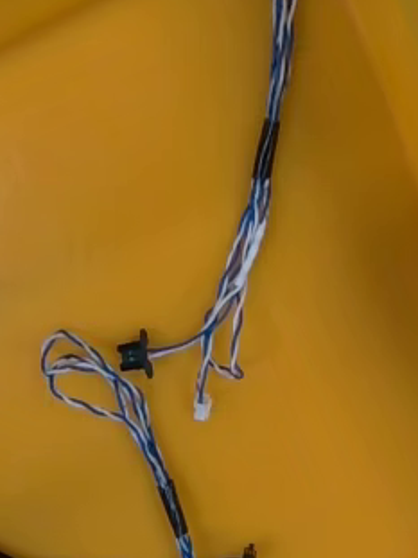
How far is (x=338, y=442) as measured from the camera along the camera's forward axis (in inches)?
9.57

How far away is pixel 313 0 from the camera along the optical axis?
0.20m

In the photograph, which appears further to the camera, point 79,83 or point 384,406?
point 384,406

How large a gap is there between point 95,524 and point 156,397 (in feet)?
0.17

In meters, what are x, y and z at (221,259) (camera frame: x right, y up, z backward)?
(0.004, 0.006, -0.225)

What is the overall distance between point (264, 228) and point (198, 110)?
1.62 inches

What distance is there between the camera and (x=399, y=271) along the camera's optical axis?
0.23 m

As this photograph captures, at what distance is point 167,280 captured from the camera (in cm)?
22.6

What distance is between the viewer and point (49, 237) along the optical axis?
222 mm

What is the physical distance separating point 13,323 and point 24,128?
0.06 m

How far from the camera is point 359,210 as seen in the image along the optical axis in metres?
0.22

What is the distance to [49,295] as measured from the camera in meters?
0.23

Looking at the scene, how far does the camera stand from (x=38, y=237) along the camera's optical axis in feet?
0.73

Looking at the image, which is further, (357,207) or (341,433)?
(341,433)

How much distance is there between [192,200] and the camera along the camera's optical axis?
220mm

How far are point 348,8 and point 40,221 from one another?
113mm

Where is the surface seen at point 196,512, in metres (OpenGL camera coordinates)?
(-0.004, -0.081, -0.249)

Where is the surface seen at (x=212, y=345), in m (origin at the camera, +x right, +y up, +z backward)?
(0.001, -0.021, -0.227)

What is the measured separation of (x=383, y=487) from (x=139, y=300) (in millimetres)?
108

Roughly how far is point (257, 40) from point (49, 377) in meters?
0.12
